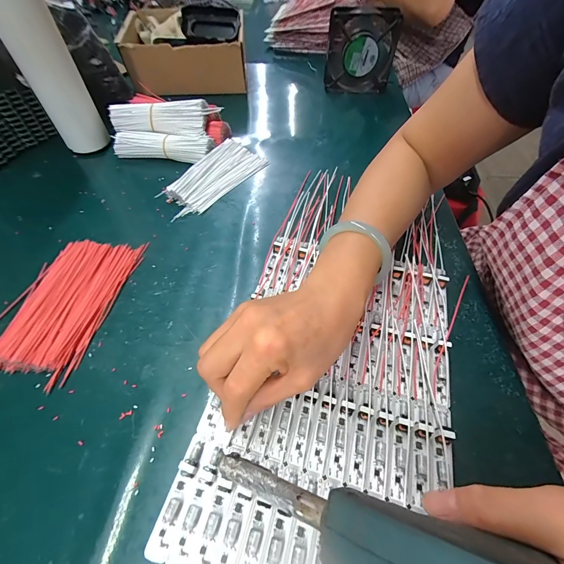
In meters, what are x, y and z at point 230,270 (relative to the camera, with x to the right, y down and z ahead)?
(-0.059, -0.014, 0.333)

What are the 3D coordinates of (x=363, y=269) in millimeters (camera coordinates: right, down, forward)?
(66, -10, 236)

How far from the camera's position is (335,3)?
0.626 m

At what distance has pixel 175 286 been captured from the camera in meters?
0.316

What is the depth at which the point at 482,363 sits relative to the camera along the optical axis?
0.872 ft

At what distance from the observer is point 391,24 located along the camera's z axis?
0.497 metres

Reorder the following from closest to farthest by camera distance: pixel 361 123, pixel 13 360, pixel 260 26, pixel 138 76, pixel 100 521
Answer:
pixel 100 521
pixel 13 360
pixel 138 76
pixel 361 123
pixel 260 26

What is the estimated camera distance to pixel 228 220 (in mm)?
374

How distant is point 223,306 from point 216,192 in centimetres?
18.1

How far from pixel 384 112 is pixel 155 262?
567 mm

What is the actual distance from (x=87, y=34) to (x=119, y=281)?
0.381 m

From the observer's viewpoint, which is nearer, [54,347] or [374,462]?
[374,462]

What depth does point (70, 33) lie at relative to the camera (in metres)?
0.398

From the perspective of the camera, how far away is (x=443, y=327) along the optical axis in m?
0.281

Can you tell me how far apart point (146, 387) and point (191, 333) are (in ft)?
0.197

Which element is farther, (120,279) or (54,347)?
(120,279)

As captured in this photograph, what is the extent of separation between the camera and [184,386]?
25.3cm

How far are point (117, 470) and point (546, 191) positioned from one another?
0.351 metres

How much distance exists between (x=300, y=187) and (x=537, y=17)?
0.266 meters

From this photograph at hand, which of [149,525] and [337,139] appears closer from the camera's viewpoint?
[149,525]

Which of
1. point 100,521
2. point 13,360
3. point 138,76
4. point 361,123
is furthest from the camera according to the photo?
point 361,123

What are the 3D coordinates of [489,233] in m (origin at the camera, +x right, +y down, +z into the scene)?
(0.169, -0.039, 0.237)

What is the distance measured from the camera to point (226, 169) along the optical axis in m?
0.425
